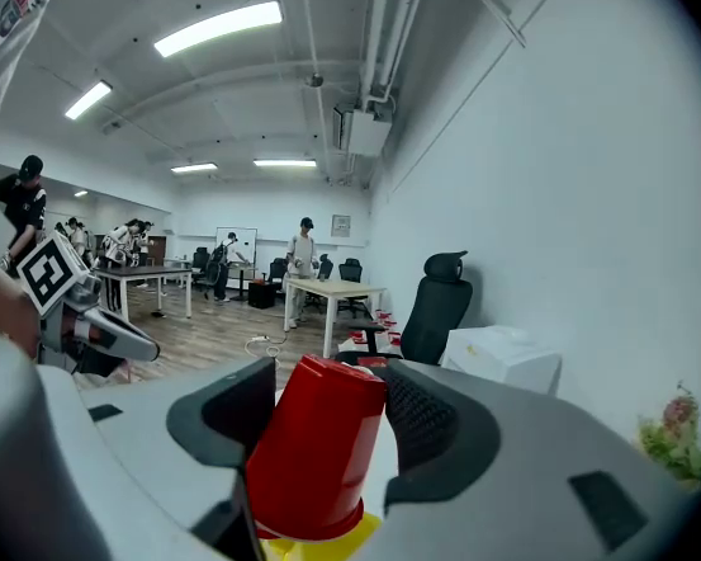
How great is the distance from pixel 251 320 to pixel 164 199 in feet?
15.008

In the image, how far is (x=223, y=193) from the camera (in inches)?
169.32

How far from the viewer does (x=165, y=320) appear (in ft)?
6.756

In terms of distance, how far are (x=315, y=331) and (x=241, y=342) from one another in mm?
1074

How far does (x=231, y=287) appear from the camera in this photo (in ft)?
14.780

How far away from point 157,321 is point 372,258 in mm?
4032

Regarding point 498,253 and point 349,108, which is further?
point 349,108

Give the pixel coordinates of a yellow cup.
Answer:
[308,559]

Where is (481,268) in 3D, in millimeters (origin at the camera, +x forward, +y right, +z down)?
(917, 692, -53)

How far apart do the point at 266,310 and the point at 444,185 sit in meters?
3.504

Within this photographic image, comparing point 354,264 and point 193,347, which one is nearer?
point 193,347

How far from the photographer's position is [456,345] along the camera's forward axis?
0.637 meters

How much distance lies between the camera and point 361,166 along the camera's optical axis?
3.834 m

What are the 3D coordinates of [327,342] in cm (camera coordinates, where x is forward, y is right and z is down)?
(200.6, -23.8, 66.5)

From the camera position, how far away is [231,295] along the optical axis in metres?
4.063

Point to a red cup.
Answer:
[315, 444]

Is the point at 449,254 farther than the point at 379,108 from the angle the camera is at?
No

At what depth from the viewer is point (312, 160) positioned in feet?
10.147

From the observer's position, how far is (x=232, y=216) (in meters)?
4.411
